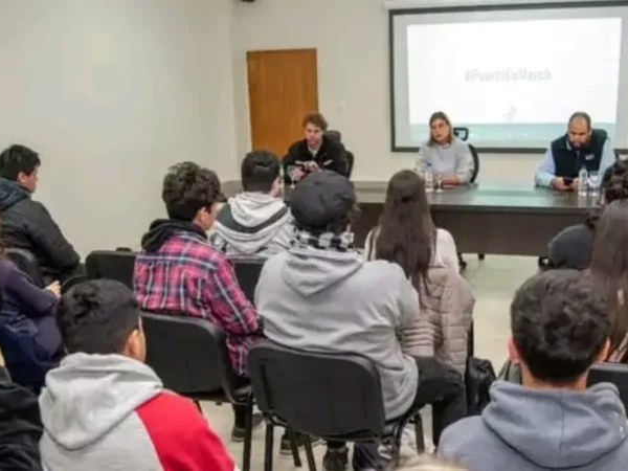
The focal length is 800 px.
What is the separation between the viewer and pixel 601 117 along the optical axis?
7377 mm

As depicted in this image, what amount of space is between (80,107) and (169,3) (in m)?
1.78

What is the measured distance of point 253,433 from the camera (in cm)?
345

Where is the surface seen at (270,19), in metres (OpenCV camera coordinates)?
(-0.45, -2.23, 8.26)

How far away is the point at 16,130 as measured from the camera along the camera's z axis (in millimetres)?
5268

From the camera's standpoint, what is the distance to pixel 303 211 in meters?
2.36

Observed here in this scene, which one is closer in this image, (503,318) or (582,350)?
(582,350)

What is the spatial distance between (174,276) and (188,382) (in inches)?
14.8

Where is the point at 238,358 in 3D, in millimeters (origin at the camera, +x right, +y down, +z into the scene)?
(-269, 437, 2840)

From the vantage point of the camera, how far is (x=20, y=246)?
3.74 m

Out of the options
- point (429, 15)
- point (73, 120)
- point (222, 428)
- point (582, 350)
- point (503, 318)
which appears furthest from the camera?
point (429, 15)

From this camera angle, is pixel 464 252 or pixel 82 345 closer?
pixel 82 345

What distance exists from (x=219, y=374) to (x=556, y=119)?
225 inches

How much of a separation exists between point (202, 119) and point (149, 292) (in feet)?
17.6

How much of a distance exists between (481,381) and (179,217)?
1234 mm

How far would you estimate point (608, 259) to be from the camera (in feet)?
8.04

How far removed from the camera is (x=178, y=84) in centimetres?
747

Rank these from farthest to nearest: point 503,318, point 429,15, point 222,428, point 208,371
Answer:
point 429,15, point 503,318, point 222,428, point 208,371

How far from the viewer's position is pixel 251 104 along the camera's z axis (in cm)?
855

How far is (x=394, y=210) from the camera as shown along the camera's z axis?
117 inches

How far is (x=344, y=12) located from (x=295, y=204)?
600 centimetres

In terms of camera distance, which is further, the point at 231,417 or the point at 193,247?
the point at 231,417

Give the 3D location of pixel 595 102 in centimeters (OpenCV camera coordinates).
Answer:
(262, -124, 737)
